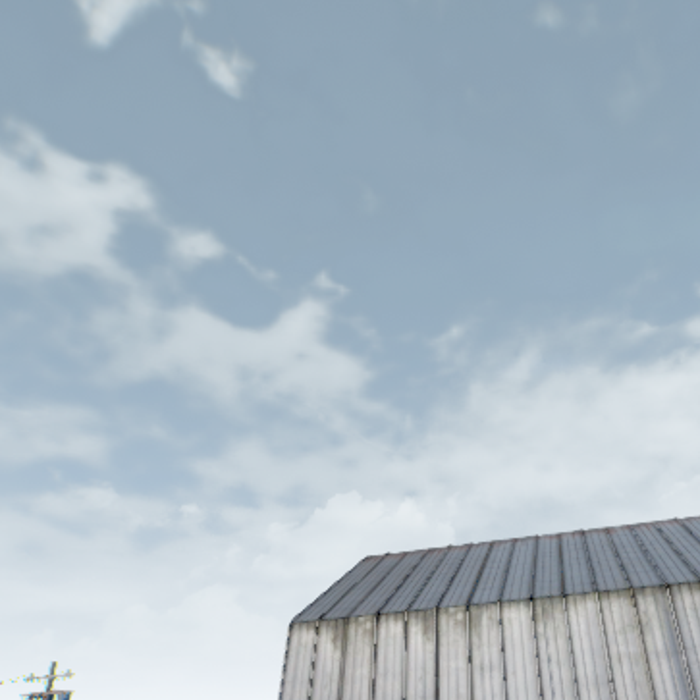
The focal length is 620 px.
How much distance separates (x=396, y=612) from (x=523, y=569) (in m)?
7.56

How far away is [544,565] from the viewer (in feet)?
98.0

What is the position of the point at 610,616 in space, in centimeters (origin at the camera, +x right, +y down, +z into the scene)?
(1095, 1134, 2330)

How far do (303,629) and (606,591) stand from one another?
14160 millimetres

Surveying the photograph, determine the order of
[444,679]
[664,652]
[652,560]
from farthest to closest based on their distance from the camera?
[652,560] > [444,679] > [664,652]

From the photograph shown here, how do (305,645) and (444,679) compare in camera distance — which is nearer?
(444,679)

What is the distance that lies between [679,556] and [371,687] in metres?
16.0

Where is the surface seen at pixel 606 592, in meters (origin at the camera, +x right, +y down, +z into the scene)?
(11.06, 10.62, 24.05)

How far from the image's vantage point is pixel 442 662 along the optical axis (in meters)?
24.5

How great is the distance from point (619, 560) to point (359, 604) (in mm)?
13358

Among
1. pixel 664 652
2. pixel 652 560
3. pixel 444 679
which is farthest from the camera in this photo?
pixel 652 560

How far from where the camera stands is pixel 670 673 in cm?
2091

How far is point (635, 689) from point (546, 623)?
4331mm

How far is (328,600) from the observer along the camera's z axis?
103 ft

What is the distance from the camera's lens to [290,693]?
85.5 ft

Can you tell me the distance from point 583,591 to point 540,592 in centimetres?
192

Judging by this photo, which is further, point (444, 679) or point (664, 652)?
point (444, 679)

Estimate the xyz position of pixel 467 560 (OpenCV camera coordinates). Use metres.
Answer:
(6.96, 12.68, 34.32)

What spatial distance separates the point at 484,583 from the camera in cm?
2884

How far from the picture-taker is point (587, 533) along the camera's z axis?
35.4 m

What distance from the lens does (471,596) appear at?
88.8 ft

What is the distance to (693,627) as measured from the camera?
21783mm

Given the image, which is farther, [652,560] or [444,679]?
[652,560]
